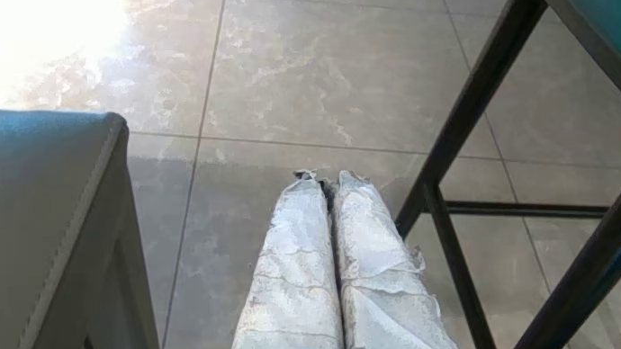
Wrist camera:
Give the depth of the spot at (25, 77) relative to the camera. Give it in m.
1.208
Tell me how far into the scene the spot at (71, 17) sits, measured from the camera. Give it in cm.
140.0
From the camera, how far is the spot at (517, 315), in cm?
91.5
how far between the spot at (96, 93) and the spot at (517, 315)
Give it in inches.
35.5
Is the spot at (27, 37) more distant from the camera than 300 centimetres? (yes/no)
No
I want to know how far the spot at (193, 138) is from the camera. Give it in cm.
112.9
